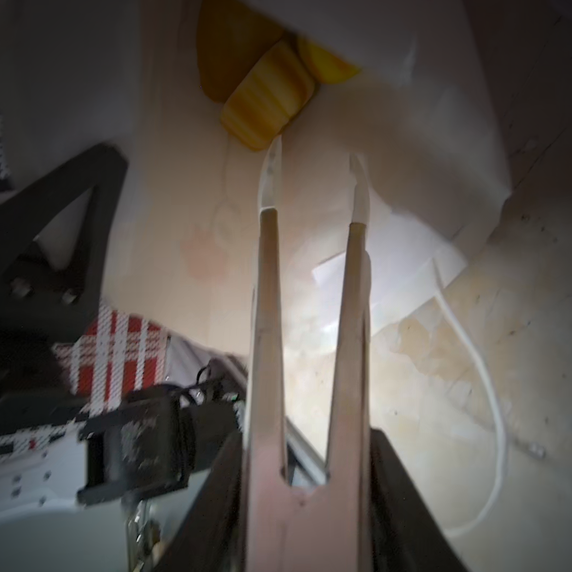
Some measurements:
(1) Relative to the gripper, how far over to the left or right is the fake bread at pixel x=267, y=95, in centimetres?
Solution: Left: 2.0 cm.
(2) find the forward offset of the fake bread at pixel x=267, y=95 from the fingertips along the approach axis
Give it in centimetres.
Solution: 21.9 cm.
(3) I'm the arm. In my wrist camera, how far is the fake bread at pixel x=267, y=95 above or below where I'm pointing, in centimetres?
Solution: Up: 5.9 cm.
